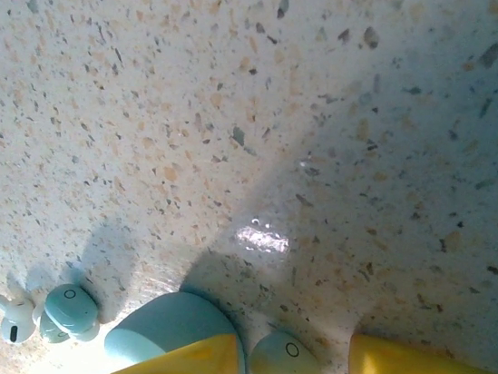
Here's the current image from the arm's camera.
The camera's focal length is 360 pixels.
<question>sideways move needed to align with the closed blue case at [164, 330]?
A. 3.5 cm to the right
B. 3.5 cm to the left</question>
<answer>B.</answer>
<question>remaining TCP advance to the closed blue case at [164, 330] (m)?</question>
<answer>0.005 m.</answer>
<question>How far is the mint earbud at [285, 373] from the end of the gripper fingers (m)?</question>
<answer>0.007 m.</answer>
